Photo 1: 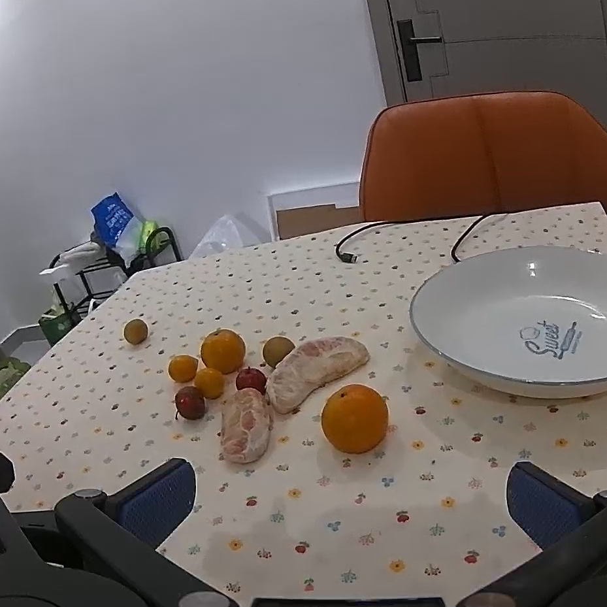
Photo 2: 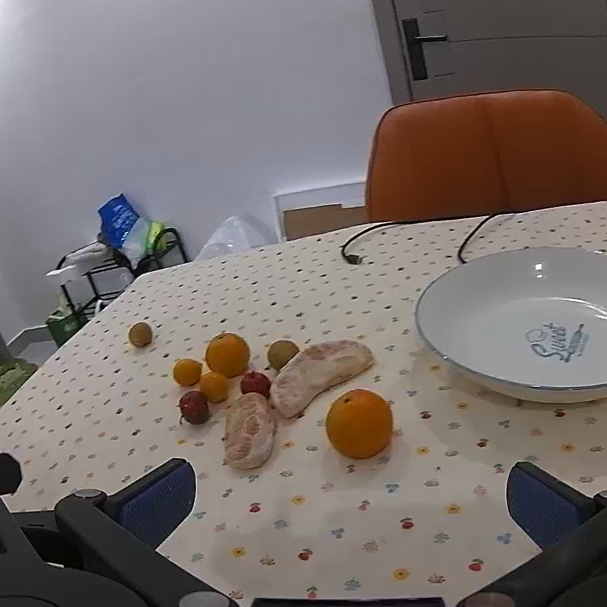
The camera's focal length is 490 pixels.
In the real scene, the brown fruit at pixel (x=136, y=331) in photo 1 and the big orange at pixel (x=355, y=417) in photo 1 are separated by 315 mm, point to point.
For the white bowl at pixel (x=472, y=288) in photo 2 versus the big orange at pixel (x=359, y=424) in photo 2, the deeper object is the white bowl.
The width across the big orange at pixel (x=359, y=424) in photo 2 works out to 41 mm.
